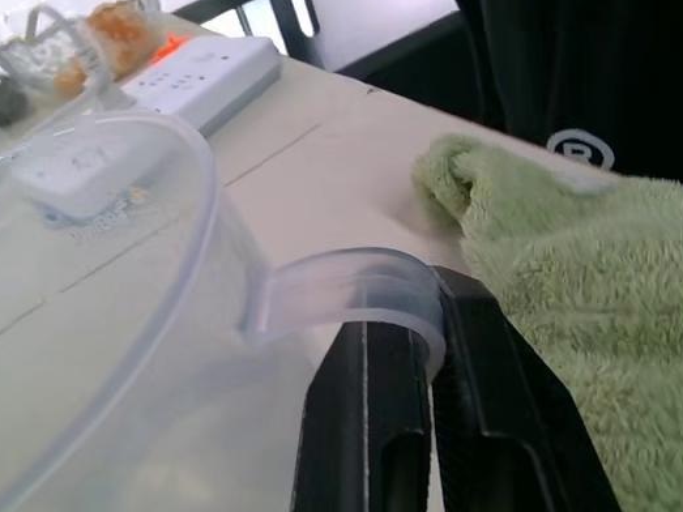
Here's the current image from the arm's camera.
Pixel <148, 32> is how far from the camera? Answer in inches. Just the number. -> 18.7
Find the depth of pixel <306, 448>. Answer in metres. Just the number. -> 0.061
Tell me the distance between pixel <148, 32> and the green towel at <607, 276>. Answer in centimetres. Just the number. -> 47.3
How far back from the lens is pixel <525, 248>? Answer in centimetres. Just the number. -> 15.2
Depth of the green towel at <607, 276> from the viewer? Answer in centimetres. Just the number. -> 12.9
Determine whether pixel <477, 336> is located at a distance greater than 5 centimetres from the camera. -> Yep
